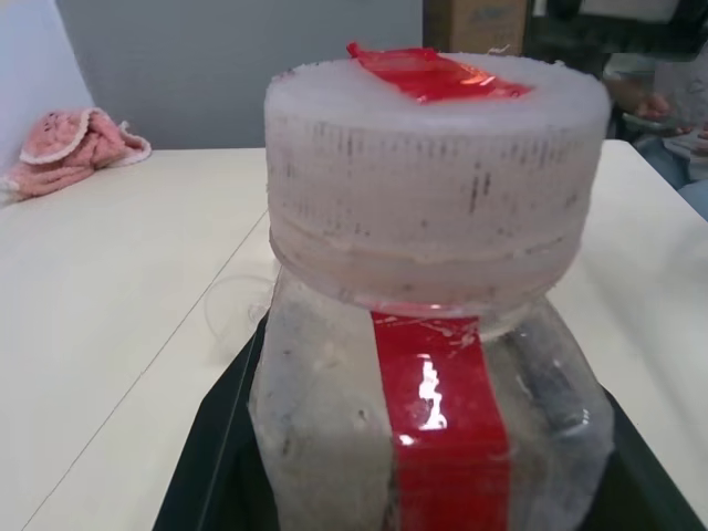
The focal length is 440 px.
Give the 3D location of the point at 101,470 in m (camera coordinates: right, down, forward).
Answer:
(-0.125, 0.100, 0.214)

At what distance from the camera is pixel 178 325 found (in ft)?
0.995

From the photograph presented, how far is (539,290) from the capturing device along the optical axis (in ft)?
0.208

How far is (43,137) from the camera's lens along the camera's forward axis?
590mm

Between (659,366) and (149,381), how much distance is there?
0.293 meters

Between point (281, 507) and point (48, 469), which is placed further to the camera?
point (48, 469)

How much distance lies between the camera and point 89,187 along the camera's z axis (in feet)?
1.862

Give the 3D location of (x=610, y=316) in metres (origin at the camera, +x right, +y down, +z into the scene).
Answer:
(0.162, 0.030, 0.273)

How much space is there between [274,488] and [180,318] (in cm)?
27.5

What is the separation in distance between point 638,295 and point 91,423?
1.130 ft

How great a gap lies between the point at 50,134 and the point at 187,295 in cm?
43.9

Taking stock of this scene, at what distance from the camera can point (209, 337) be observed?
289 millimetres

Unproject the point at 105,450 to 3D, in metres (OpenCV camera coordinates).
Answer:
(-0.128, 0.094, 0.223)

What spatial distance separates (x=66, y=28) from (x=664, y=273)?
849mm

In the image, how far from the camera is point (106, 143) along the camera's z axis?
60.8 centimetres

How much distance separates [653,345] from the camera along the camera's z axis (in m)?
0.251

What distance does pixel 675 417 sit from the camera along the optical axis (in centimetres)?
21.3

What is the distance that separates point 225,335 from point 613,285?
26.6 centimetres

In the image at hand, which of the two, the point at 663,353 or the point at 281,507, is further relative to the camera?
the point at 663,353

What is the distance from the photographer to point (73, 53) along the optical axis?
0.690 metres
